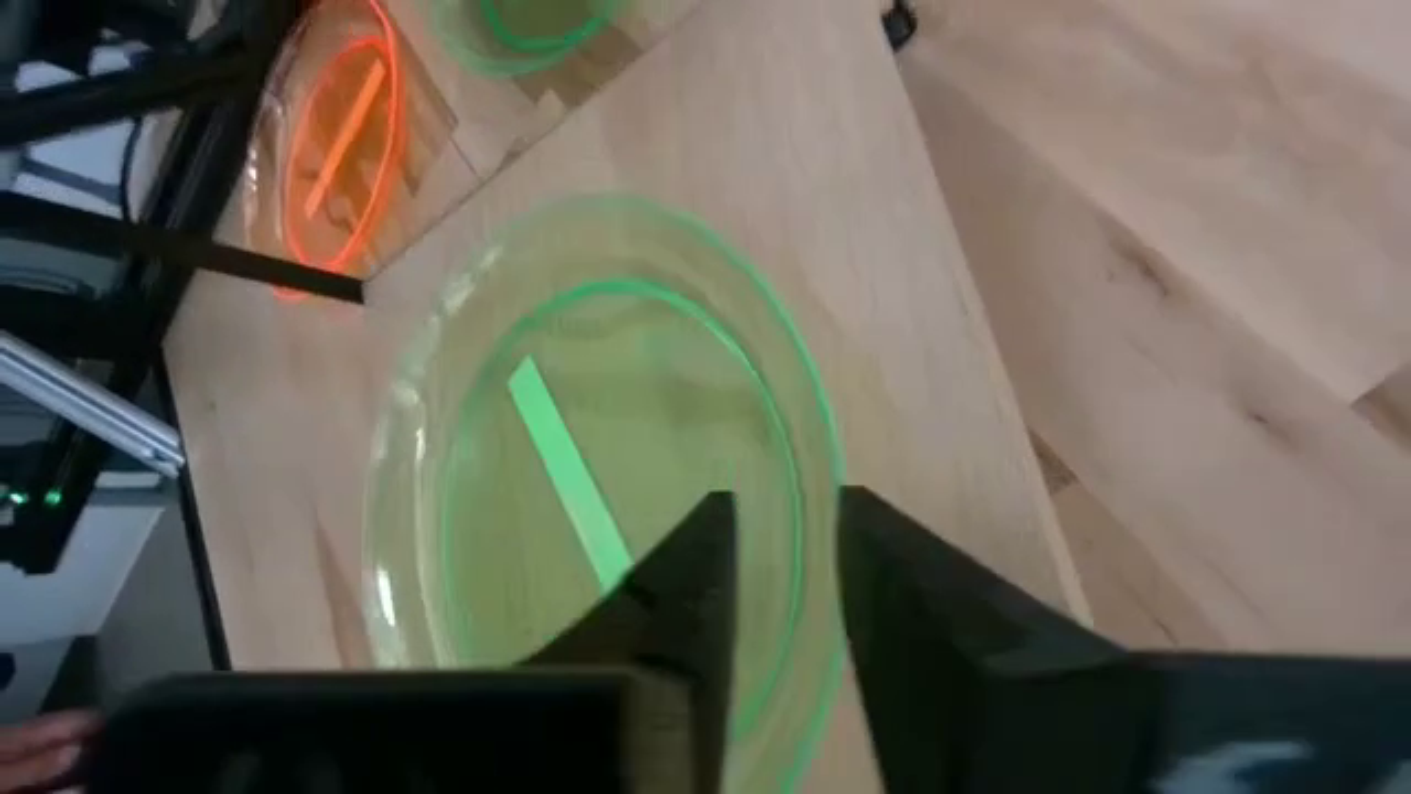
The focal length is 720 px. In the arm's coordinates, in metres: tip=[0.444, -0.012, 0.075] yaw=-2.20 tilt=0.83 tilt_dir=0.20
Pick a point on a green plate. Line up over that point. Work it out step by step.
Green plate: pixel (596, 486)
Where the gripper would land: (975, 517)
Gap right in the picture ≈ -0.077 m
Gap up in the picture ≈ 0.007 m
Picture right, in the arm's axes = (cos(yaw), sin(yaw)) = (cos(-2.20), sin(-2.20)) = (-0.589, -0.808)
Picture up, in the arm's axes = (-sin(yaw), cos(yaw)) = (0.808, -0.589)
Move = gap right · picture right + gap up · picture up = -0.077 · (-0.589, -0.808) + 0.007 · (0.808, -0.589) = (0.051, 0.058) m
Goal = tip + move = (0.444, -0.012) + (0.051, 0.058) = (0.495, 0.046) m
Length of the move = √(0.051² + 0.058²) = 0.077 m
Lined up before moving (within 0.02 m)? 0.077 ≥ 0.02, so no
